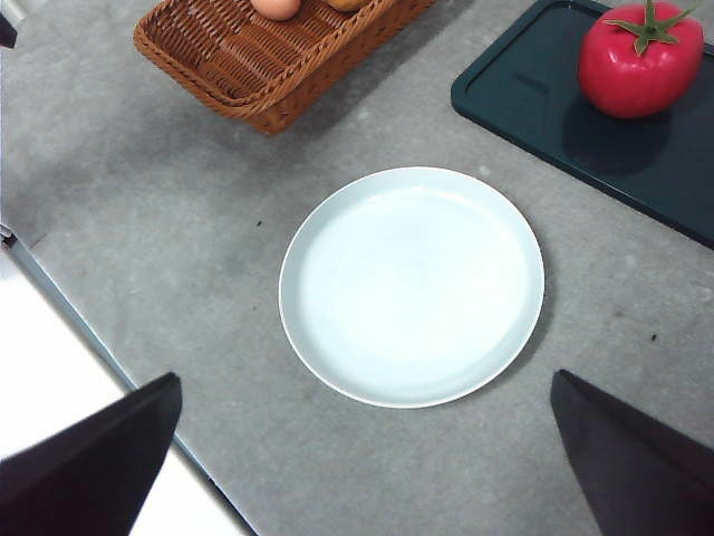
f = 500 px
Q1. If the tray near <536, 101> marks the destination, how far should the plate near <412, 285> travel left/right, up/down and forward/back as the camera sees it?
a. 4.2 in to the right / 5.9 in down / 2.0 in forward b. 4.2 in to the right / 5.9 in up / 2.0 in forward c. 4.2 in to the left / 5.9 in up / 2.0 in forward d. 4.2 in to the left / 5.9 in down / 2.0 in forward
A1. b

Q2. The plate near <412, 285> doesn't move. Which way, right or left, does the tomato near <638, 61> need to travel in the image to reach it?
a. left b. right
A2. a

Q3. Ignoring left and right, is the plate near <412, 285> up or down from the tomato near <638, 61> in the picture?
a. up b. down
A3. b

